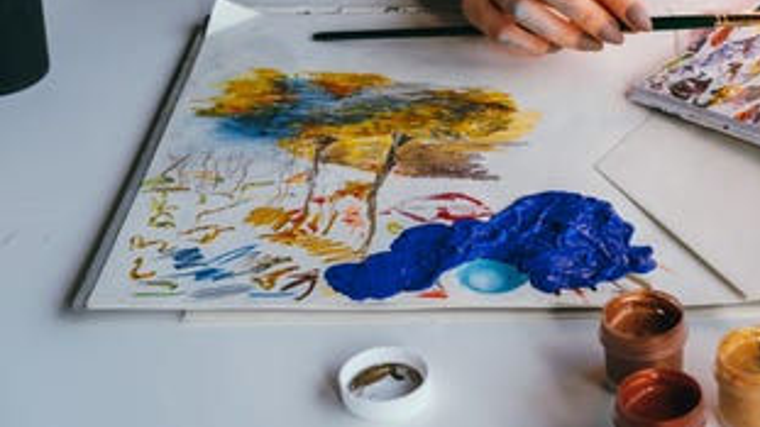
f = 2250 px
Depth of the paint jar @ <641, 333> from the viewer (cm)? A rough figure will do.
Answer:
roughly 86cm
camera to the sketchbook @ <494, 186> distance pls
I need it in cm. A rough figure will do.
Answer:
roughly 97cm
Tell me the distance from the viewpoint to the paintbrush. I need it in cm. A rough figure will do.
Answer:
roughly 109cm
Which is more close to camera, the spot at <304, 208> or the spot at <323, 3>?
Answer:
the spot at <304, 208>
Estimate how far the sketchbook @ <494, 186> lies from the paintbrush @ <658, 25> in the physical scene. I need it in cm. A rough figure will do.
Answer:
roughly 16cm
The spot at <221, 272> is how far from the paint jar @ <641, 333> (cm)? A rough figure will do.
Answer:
roughly 18cm
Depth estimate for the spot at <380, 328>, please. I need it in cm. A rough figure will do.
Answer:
roughly 89cm
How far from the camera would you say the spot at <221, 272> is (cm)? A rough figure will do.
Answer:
roughly 91cm
